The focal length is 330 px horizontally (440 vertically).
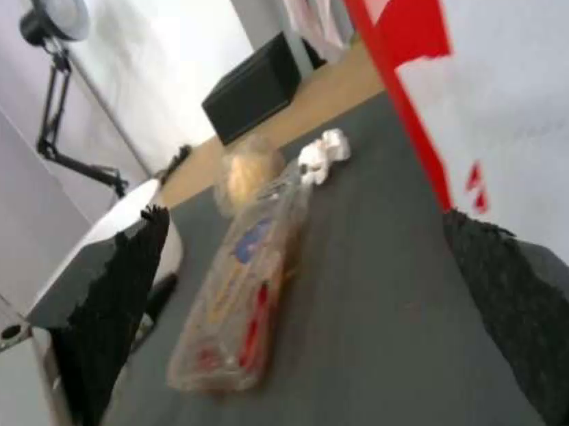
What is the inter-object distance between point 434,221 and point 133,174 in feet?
3.549

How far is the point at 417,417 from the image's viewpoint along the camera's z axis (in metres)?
0.202

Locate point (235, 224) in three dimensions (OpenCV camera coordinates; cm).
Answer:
(-6.0, 1.1, 40.9)

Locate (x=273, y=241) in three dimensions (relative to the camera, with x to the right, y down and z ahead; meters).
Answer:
(-0.011, 0.022, 0.341)

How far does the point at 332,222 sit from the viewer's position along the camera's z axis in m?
0.369

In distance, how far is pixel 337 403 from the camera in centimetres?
23.7

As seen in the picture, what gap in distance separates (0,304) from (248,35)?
3.015 feet

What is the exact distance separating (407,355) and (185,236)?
438 mm

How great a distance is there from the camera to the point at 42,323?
0.247 ft

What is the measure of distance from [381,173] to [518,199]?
0.217 m

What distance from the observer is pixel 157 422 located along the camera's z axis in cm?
32.8

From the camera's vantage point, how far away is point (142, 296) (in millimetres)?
107

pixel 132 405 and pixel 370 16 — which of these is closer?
pixel 370 16

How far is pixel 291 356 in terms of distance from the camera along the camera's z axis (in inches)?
11.27

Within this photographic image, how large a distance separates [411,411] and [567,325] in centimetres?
15.1

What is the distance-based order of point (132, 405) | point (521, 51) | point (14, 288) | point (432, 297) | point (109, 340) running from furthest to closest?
point (14, 288) > point (132, 405) > point (432, 297) > point (521, 51) > point (109, 340)

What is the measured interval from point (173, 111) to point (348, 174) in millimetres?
751

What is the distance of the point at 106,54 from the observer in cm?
97.3

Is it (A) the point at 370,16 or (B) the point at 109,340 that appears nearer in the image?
(B) the point at 109,340

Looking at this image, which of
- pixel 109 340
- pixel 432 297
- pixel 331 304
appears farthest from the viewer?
pixel 331 304

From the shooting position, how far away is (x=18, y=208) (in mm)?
1100

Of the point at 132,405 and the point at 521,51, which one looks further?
the point at 132,405

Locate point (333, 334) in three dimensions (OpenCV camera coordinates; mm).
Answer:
(41, 76, 276)
